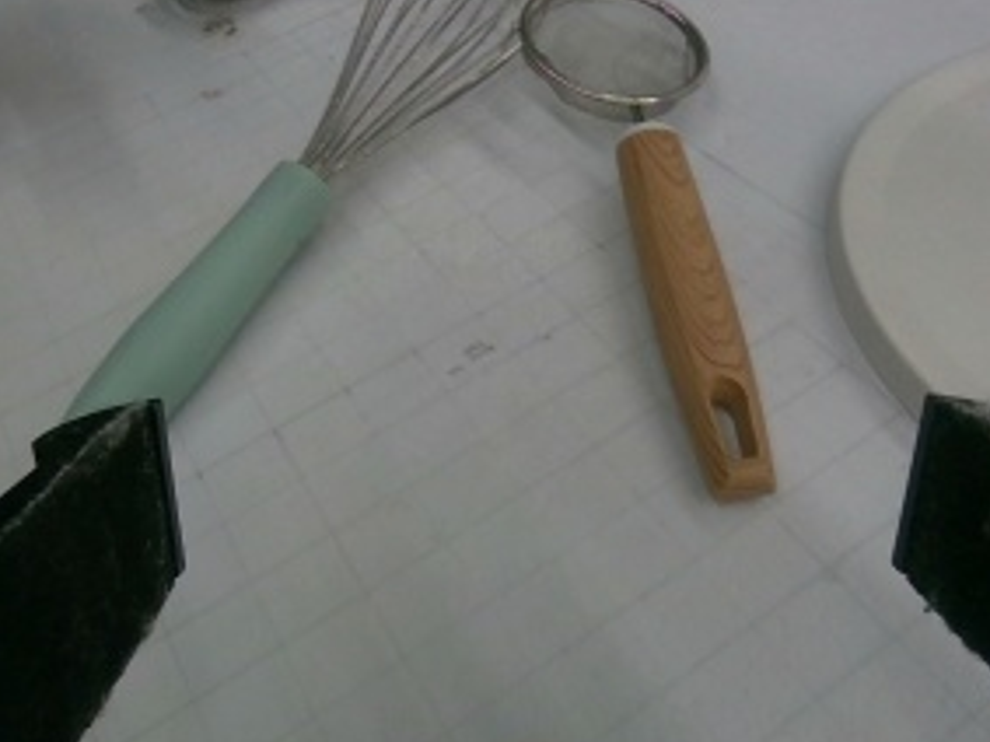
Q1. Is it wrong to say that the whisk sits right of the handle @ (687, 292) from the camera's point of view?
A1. Yes.

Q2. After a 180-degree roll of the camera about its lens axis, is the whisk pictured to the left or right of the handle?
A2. Right.

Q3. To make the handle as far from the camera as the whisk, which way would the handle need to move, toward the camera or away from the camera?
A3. Away from the camera.

